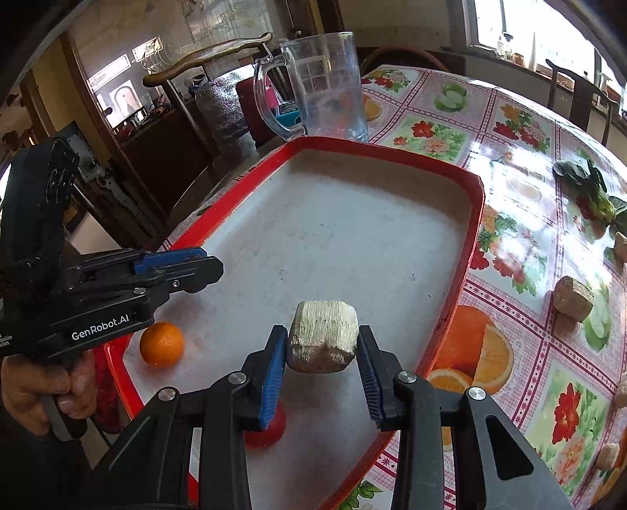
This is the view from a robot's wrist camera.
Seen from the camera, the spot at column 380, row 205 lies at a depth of 19.9 cm.
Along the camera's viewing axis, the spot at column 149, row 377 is 14.6 cm out.
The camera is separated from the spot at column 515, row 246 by 15.1 cm.
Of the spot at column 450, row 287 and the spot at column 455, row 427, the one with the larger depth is the spot at column 450, row 287.
